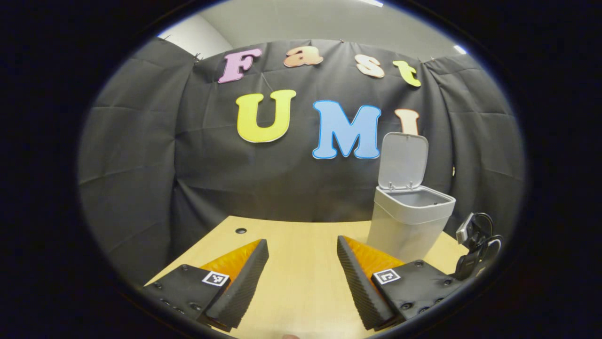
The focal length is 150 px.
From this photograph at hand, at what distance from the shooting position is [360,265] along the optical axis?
82 mm

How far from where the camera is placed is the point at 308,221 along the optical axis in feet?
2.763

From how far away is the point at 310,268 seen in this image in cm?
45.8

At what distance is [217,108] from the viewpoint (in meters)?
0.781

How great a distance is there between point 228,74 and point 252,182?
0.903 metres

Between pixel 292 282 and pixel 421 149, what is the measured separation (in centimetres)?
72.6

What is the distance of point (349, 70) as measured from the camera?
2.359 feet

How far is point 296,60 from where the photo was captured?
29.18 inches

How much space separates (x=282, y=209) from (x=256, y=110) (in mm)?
655

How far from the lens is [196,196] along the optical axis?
842 millimetres

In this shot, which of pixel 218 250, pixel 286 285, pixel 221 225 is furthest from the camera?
pixel 221 225

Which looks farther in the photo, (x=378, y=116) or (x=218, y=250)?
(x=378, y=116)

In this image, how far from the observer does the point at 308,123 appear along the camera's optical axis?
76.3 cm

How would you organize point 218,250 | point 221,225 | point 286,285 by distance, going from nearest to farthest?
point 286,285
point 218,250
point 221,225

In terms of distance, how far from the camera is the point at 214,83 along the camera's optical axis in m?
0.776

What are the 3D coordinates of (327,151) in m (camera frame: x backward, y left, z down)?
(-0.767, -0.142, -0.123)

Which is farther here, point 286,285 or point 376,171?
point 376,171

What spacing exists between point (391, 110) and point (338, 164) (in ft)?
1.744

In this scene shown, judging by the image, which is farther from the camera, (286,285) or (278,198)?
(278,198)

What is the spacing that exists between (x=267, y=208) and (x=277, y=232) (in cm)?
18.4

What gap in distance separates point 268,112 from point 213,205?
2.428ft

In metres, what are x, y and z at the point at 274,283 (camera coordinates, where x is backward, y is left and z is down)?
(-0.371, 0.085, 0.426)

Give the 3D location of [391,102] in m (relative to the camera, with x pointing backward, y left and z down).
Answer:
(-0.733, -0.579, -0.499)
